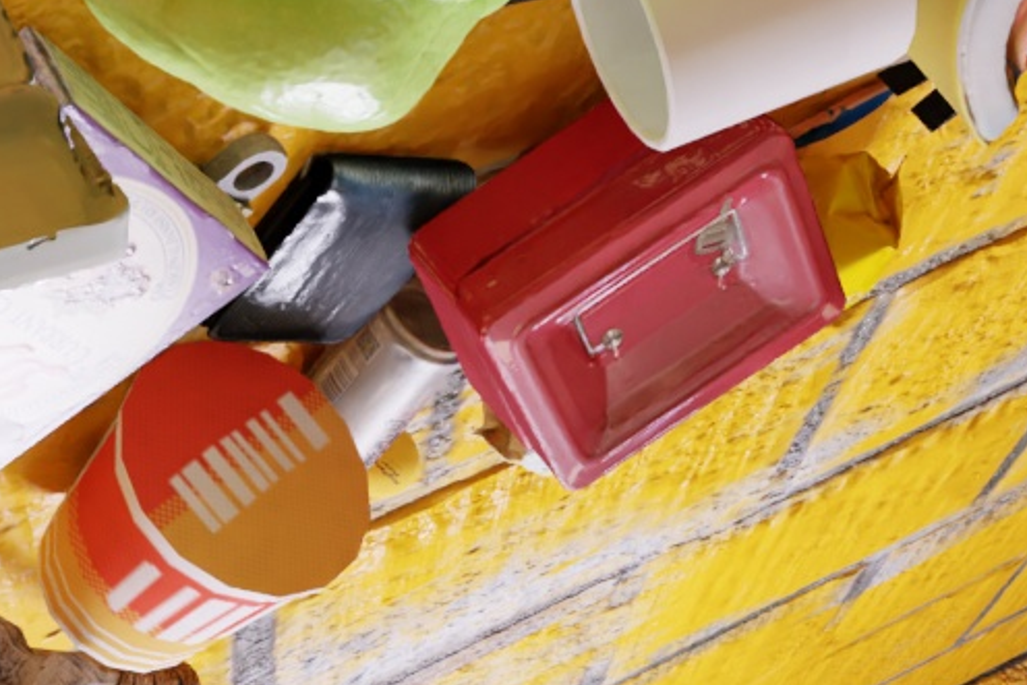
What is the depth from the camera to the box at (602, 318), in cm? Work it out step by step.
Edges: (466, 379), (799, 157)
Physical size across the line of sight ≈ 17.3 cm
Apparent size = sqrt((799 - 466)^2 + (379 - 157)^2) = 400 px
Focal length ≈ 1900 px
Depth = focal length * physical size / apparent size = 1900 * 17.3 / 400 = 82.2 cm
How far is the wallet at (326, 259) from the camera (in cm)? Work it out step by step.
Edges: (211, 334), (474, 172)
Physical size across the line of sight ≈ 13.3 cm
Apparent size = sqrt((474 - 211)^2 + (334 - 172)^2) = 309 px
Depth = focal length * physical size / apparent size = 1900 * 13.3 / 309 = 81.8 cm
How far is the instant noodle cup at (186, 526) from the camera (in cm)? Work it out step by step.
Edges: (184, 343), (184, 661)
Physical size across the line of sight ≈ 14.6 cm
Apparent size = 661 - 343 = 318 px
Depth = focal length * physical size / apparent size = 1900 * 14.6 / 318 = 87.2 cm
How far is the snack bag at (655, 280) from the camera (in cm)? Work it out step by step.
Edges: (468, 380), (800, 157)
Physical size across the line of sight ≈ 20.6 cm
Apparent size = sqrt((800 - 468)^2 + (380 - 157)^2) = 400 px
Depth = focal length * physical size / apparent size = 1900 * 20.6 / 400 = 97.8 cm
